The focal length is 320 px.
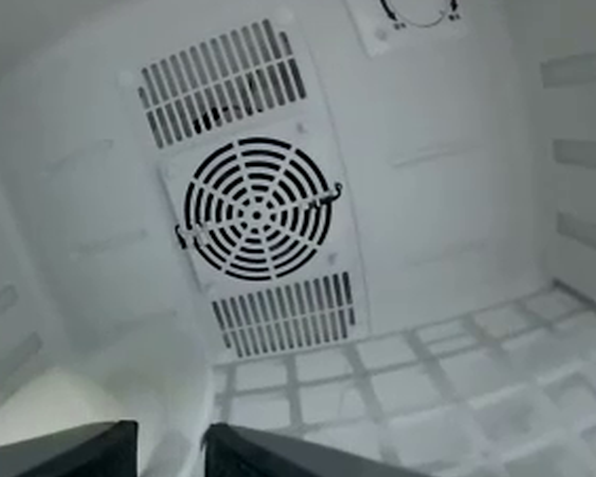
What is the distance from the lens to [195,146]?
0.565 ft

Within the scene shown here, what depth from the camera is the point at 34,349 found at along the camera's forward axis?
16.2 centimetres

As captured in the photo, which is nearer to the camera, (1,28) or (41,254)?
(1,28)

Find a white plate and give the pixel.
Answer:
(132,399)

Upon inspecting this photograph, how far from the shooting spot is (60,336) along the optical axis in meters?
0.187

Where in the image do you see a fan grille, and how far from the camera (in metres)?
[261, 218], 0.181 metres

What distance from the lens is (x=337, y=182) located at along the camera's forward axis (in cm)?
18.6

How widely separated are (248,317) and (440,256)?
127 millimetres

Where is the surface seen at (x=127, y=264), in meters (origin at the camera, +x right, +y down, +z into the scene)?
(-0.109, 0.016, 0.185)

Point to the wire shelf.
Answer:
[489,391]

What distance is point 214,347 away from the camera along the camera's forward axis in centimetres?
20.9

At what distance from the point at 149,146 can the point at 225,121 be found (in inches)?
1.84

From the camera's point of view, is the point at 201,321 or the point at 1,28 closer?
the point at 1,28

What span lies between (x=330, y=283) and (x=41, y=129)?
210mm

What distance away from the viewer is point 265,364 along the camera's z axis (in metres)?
0.216

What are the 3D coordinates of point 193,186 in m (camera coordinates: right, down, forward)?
(-0.058, -0.031, 0.175)

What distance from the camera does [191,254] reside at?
0.187m

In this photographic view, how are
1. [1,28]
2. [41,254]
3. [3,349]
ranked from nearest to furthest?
[1,28], [3,349], [41,254]

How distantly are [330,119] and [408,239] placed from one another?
0.084m

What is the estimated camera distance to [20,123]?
0.484 feet
